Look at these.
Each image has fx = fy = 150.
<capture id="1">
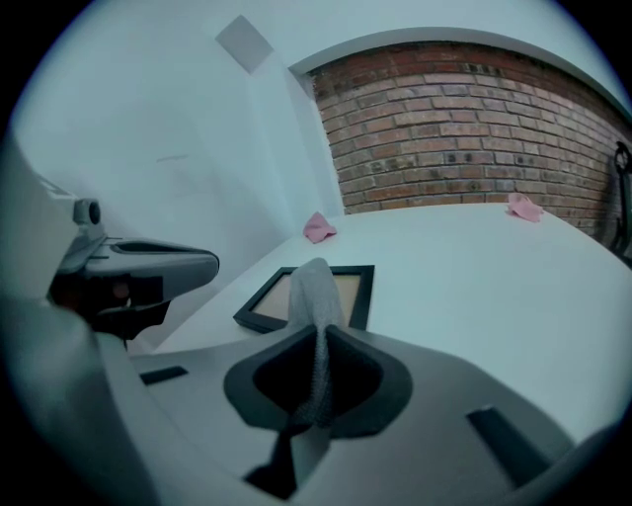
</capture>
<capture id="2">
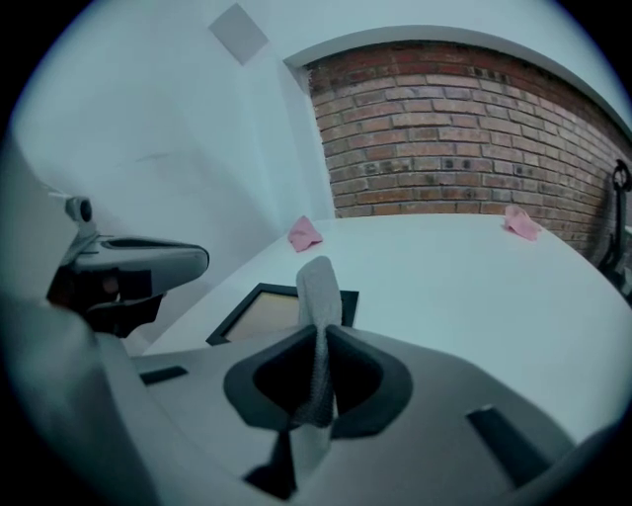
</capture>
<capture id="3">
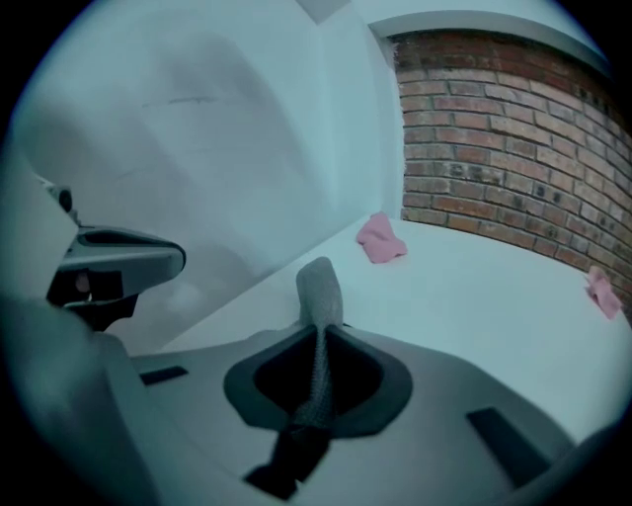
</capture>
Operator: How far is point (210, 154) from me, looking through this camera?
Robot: I'd say 0.185 m.
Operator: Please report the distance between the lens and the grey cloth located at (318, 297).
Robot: It's about 0.121 m away.
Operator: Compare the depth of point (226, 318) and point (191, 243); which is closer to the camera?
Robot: Point (226, 318) is closer.
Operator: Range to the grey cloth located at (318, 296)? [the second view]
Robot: 0.123 m.
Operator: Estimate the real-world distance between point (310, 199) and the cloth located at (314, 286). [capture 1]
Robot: It's about 0.476 m.
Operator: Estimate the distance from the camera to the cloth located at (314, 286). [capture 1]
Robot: Approximately 0.128 m.
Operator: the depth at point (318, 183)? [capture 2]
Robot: 0.570 m or so.
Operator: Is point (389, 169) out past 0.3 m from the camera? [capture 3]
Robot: Yes
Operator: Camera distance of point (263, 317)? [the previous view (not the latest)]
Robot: Roughly 0.163 m.
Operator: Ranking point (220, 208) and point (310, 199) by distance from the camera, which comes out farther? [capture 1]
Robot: That would be point (310, 199).
